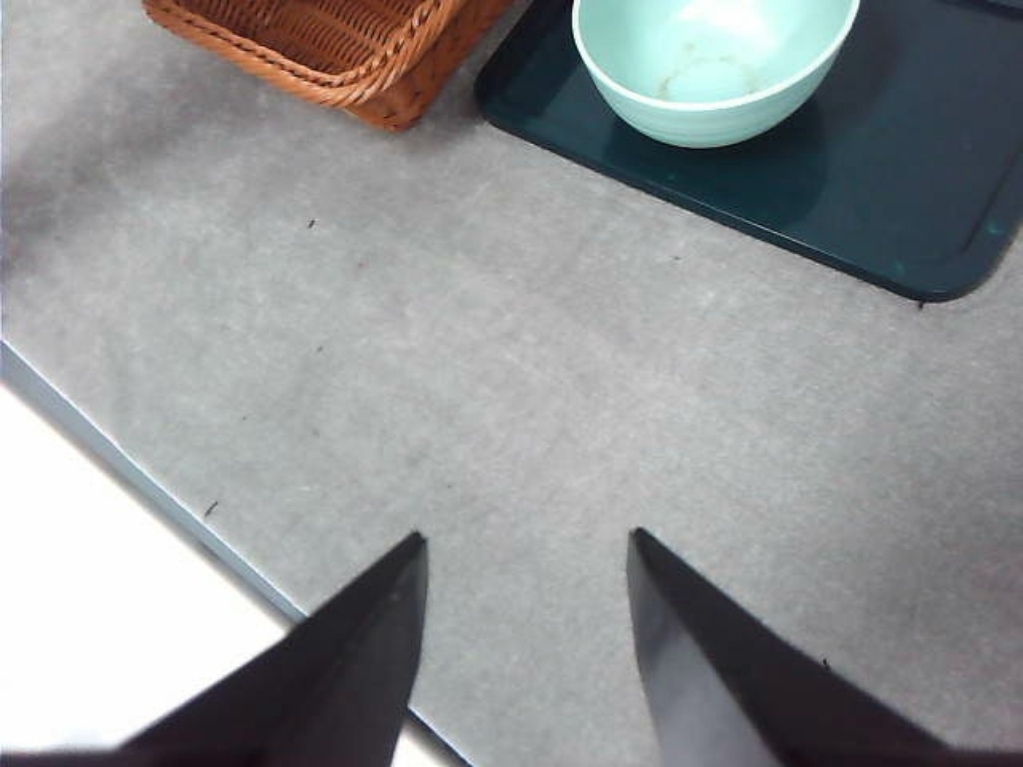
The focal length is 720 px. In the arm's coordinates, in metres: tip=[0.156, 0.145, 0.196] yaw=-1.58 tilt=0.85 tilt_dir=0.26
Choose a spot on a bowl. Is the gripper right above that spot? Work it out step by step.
Bowl: pixel (712, 66)
Where the gripper would land: (652, 647)
Gap right in the image: about 0.048 m
Gap up in the image: about 0.273 m
Image right, in the arm's axes = (cos(yaw), sin(yaw)) = (cos(-1.58), sin(-1.58)) = (-0.009, -1.000)
Image up, in the arm's axes = (-sin(yaw), cos(yaw)) = (1.000, -0.009)
Move = gap right * image right + gap up * image up = 0.048 * (-0.009, -1.000) + 0.273 * (1.000, -0.009) = (0.273, -0.050) m
Target = tip + move = (0.156, 0.145) + (0.273, -0.050) = (0.429, 0.095) m
Length of the move = sqrt(0.273^2 + (-0.050)^2) = 0.278 m
Lined up (within 0.02 m)? 0.278 >= 0.02, so no
